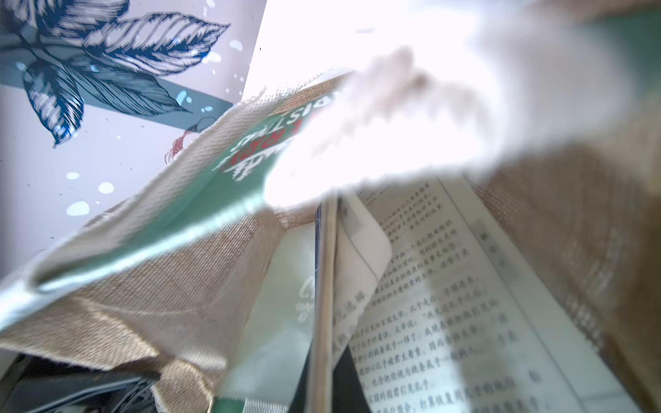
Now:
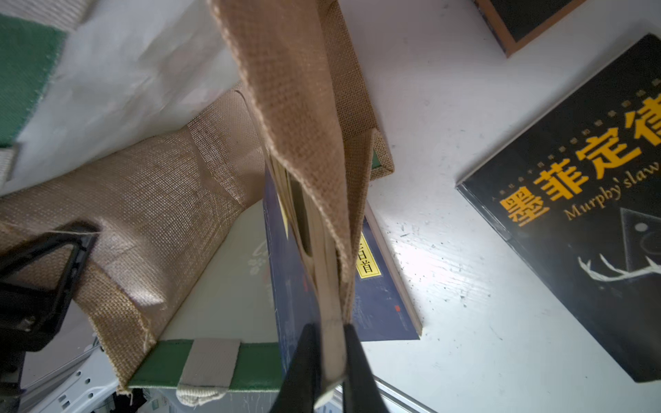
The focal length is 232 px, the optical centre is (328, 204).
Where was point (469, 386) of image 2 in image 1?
out of view
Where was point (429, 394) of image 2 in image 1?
out of view
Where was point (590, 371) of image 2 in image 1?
out of view
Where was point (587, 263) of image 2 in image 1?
out of view
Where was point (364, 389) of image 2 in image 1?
on the gripper
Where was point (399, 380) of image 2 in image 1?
out of view
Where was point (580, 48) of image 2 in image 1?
out of view
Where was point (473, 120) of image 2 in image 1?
out of view
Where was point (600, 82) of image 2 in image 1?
out of view
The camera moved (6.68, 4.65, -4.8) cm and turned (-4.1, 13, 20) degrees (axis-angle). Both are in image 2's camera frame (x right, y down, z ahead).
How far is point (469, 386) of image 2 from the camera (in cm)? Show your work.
Match in image 1: out of view, so can't triangulate
Depth by eye ≈ 27.4 cm
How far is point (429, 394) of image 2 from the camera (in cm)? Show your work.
Match in image 1: out of view, so can't triangulate
Depth by eye ≈ 30.0 cm
